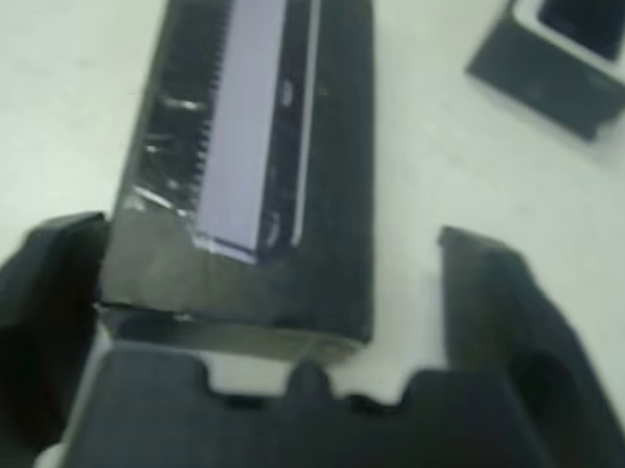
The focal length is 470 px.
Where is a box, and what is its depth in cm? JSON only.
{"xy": [241, 249], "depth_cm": 9.2}
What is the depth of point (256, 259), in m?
0.09
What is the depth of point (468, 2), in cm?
17.4
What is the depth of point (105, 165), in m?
0.12
